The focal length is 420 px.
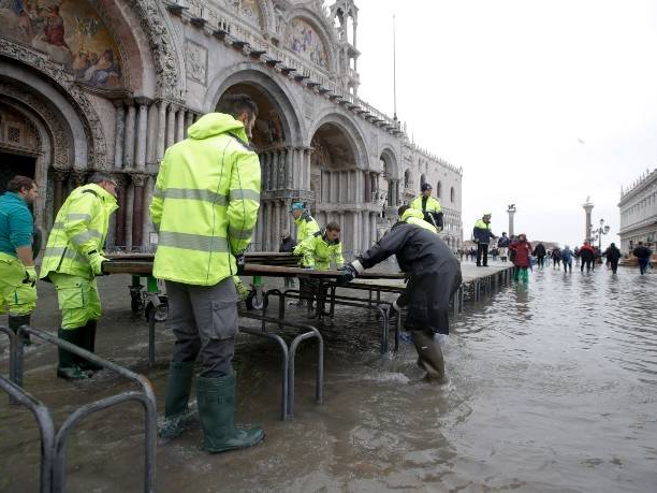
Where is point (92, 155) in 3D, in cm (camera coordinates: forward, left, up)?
(1338, 766, 297)

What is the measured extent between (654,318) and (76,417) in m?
9.05

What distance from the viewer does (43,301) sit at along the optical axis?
7.71 meters

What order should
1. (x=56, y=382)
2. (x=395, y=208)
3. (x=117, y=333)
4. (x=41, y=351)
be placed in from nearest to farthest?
(x=56, y=382), (x=41, y=351), (x=117, y=333), (x=395, y=208)

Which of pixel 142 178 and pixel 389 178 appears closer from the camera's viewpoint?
pixel 142 178

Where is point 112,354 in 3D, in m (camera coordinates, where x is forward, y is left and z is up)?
(4.50, 2.36, -1.18)

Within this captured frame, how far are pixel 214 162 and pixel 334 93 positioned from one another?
2140cm

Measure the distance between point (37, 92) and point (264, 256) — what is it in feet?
35.1

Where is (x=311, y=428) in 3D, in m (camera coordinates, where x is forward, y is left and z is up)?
(2.85, 0.11, -1.24)

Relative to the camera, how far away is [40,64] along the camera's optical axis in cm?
1191

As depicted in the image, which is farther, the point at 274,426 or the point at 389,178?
the point at 389,178

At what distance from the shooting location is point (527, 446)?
8.70 feet

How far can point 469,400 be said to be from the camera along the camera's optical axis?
11.4 ft

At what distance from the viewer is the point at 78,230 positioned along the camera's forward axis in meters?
3.56

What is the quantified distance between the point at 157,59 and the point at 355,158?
14264 millimetres

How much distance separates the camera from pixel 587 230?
70781mm

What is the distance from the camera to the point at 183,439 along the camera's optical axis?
104 inches

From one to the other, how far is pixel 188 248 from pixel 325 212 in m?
24.5

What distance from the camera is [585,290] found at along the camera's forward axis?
12.6m

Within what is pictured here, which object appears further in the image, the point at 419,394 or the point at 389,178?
the point at 389,178

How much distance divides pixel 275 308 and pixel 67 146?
995cm

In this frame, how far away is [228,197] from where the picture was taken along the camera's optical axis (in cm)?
260

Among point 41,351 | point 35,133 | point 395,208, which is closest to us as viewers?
point 41,351
